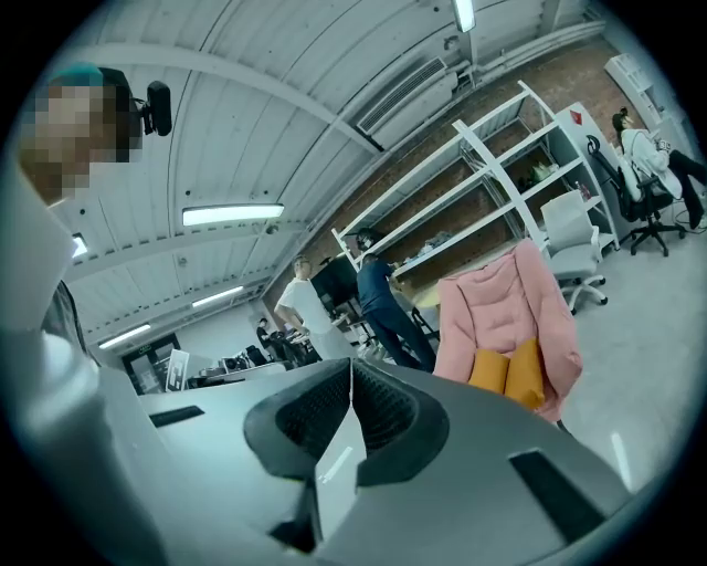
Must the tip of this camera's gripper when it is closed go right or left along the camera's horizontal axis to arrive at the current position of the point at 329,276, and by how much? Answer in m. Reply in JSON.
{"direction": "left", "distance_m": 0.424}

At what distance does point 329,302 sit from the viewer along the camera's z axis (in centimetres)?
309.3

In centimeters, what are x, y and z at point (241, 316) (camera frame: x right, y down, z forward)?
(-360.4, 115.1, 469.3)

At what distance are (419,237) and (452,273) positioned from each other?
70.6 centimetres

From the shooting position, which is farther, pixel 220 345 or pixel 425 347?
pixel 220 345

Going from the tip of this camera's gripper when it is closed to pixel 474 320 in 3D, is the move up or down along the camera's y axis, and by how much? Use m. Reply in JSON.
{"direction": "down", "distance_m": 0.182}

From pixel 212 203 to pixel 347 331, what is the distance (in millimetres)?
3203

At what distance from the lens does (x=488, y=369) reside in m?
0.547

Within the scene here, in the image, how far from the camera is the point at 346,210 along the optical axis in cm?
286.0

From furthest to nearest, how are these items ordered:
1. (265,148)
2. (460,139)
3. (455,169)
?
(455,169)
(265,148)
(460,139)

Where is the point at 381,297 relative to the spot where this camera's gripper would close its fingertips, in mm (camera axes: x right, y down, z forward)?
(232, 89, 1251)

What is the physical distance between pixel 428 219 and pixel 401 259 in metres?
0.722

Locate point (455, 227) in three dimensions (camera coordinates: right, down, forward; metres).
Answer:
(1.375, -0.727, 2.013)

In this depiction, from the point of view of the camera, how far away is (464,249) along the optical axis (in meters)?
2.031

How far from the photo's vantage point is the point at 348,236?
2.429m

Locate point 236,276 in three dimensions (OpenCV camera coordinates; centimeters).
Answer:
(-299.1, -9.6, 375.9)

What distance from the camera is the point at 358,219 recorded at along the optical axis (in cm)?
207.1

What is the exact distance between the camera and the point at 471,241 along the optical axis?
1957mm

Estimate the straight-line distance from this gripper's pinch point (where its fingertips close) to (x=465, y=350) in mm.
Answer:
910

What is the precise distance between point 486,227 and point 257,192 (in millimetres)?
3073

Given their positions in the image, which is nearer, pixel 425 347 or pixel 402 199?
pixel 425 347

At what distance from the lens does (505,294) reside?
0.743 meters

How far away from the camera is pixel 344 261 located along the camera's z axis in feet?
8.764

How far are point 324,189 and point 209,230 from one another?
198.1cm

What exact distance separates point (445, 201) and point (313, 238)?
8.572 feet

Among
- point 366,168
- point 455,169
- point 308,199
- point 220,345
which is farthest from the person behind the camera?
point 220,345

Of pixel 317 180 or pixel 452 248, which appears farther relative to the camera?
pixel 317 180
